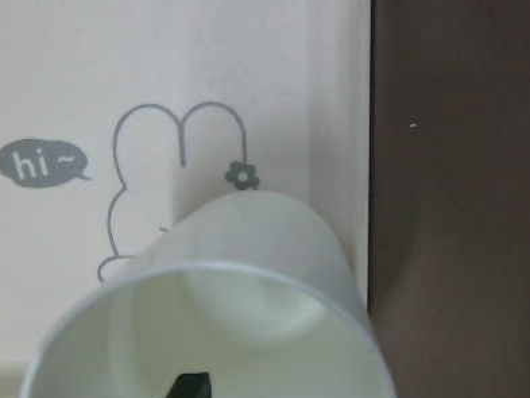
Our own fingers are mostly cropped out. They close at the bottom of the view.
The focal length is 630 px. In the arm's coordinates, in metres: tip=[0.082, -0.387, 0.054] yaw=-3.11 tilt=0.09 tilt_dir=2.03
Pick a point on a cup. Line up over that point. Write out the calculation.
Cup: pixel (243, 296)
Where the gripper would land: (390, 294)
Error right in the picture ~ -0.050 m
Error up in the picture ~ 0.003 m
Picture right, in the arm's axes = (cos(yaw), sin(yaw)) = (cos(-3.11), sin(-3.11)) = (-1.000, -0.032)
Picture up, in the arm's axes = (-sin(yaw), cos(yaw)) = (0.032, -1.000)
Move = error right * picture right + error up * picture up = -0.050 * (-1.000, -0.032) + 0.003 * (0.032, -1.000) = (0.050, -0.001) m
Target = tip + move = (0.082, -0.387) + (0.050, -0.001) = (0.132, -0.388) m
Length of the move = sqrt(0.050**2 + (-0.001)**2) = 0.050 m
Lined up already (within 0.02 m)? 0.050 >= 0.02, so no
